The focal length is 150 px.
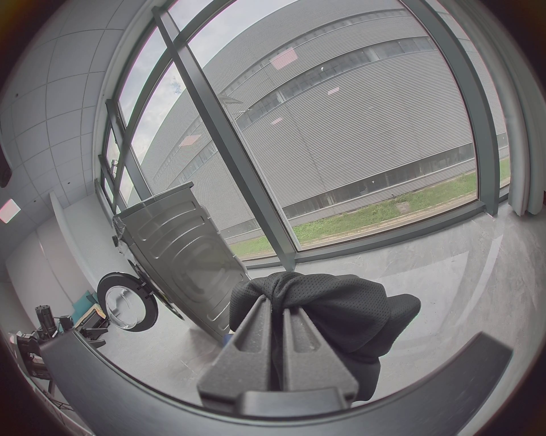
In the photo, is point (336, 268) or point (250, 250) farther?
point (250, 250)

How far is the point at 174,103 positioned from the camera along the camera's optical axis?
886 mm

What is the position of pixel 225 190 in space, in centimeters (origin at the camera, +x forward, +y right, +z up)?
(111.3, -37.0, 21.1)

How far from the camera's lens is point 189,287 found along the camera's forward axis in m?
0.543

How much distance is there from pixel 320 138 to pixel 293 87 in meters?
0.323

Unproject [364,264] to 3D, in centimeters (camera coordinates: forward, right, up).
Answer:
(76.7, 53.4, -28.0)

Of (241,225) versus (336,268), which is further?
(241,225)

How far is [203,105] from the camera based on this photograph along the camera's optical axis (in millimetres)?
701

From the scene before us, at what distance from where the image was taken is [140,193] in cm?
146.6

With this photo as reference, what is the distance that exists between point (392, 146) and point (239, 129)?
914mm

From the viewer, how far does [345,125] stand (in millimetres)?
647

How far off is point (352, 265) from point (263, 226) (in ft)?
1.992

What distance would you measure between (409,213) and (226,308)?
118.8 cm

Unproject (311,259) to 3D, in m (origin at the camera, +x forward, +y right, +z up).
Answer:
(1.028, 0.274, -0.304)

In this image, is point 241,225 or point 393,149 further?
point 241,225

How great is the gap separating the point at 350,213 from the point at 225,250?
0.782 meters

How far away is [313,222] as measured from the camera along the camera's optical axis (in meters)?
0.999

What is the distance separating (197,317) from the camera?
52.2 cm

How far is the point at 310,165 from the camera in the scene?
825 mm

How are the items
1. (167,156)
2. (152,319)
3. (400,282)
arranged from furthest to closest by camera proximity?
(167,156)
(152,319)
(400,282)

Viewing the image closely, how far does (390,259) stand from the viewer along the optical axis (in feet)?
2.244

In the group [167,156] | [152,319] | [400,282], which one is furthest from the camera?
[167,156]

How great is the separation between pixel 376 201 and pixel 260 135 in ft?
2.649
